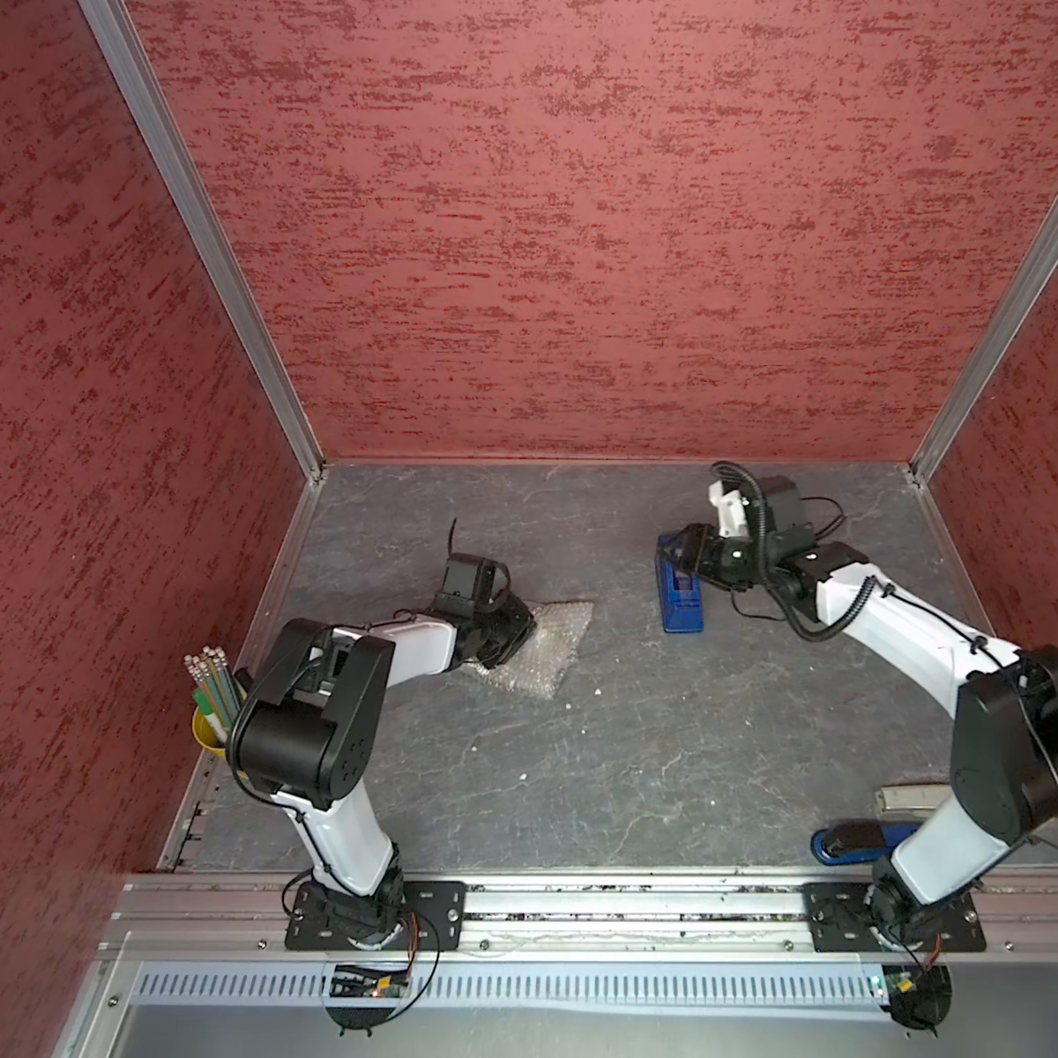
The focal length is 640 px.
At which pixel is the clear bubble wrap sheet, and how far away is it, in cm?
(538, 666), 91.3 cm
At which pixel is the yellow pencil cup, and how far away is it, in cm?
(206, 736), 81.6 cm
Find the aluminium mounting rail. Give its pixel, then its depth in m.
(504, 913), 0.769 m
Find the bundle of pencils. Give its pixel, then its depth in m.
(217, 695), 0.786 m
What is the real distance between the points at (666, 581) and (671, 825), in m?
0.350
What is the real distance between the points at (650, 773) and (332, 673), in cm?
48.8
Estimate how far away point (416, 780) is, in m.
0.860
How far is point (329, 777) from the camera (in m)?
0.475
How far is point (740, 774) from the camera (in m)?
0.867
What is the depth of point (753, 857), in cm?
80.4
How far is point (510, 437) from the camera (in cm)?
122.6
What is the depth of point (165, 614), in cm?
84.4
